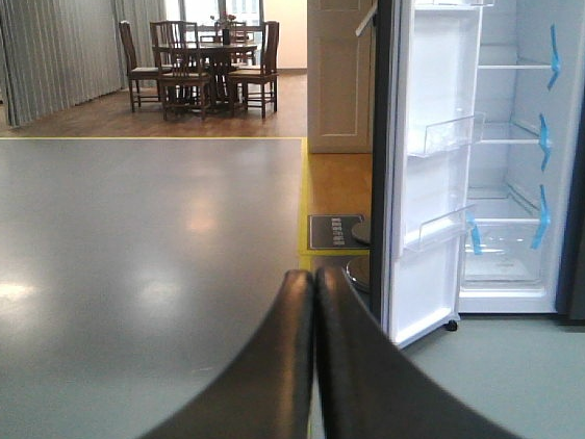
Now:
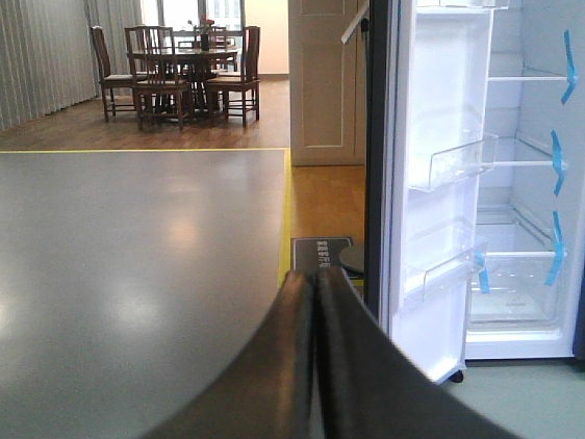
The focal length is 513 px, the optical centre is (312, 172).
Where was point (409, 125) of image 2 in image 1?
[408, 102]
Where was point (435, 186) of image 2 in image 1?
[429, 153]
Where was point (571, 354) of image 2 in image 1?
[554, 310]
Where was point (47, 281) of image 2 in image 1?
[92, 247]
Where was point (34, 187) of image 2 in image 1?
[72, 170]
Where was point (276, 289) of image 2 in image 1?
[294, 257]
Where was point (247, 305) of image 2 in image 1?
[269, 269]
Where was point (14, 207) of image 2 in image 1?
[55, 186]
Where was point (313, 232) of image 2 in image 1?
[328, 210]
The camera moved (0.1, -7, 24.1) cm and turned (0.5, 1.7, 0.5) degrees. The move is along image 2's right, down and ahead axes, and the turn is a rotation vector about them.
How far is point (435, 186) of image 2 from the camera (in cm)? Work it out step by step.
Match in image 1: (429, 153)
Lens distortion: small
With the camera's turn undone = (429, 153) rotated by (-0.5, -1.7, -0.5) degrees = (413, 157)
Disparity in y = 157 − 186 = -29 px
Pixels from centre = 157 − 172 = -15 px
Depth = (focal length × move down − pixels from centre × move ahead) ÷ disparity = (513 × (-7) − (-15) × 24.1) ÷ (-29) = (-3591 − (-361.5)) ÷ (-29) = -3229.5 ÷ (-29) = 111.4 cm
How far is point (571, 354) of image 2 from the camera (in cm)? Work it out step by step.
Match in image 1: (554, 310)
Lens distortion: small
With the camera's turn undone = (554, 310) rotated by (-0.5, -1.7, -0.5) degrees = (537, 311)
Disparity in y = 311 − 354 = -43 px
Pixels from centre = 311 − 172 = 139 px
Depth = (focal length × move down − pixels from centre × move ahead) ÷ disparity = (513 × (-7) − 139 × 24.1) ÷ (-43) = (-3591 − 3349.9) ÷ (-43) = -6940.9 ÷ (-43) = 161.4 cm
